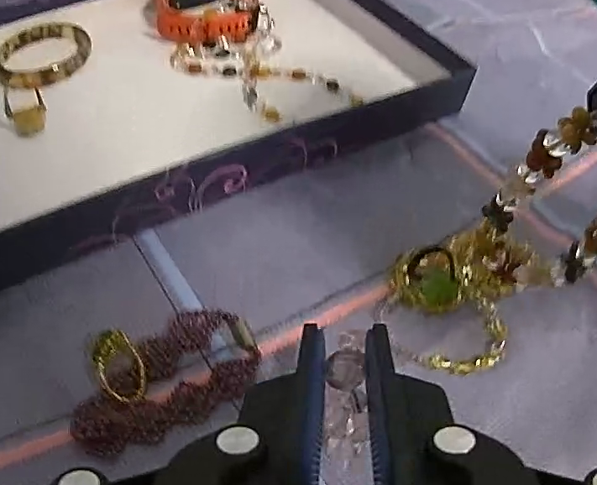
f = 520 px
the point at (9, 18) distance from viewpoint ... 10.3in
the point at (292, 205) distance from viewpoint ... 8.9in
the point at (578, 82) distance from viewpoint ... 13.3in
